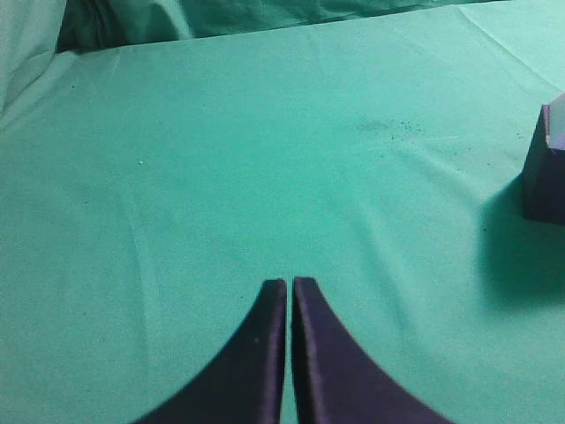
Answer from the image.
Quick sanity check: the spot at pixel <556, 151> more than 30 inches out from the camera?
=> Nope.
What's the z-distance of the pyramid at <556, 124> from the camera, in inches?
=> ~11.8 inches.
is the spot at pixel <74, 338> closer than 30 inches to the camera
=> Yep.
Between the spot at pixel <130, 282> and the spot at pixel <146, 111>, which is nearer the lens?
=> The spot at pixel <130, 282>.
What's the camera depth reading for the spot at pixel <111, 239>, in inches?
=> ~13.6 inches.
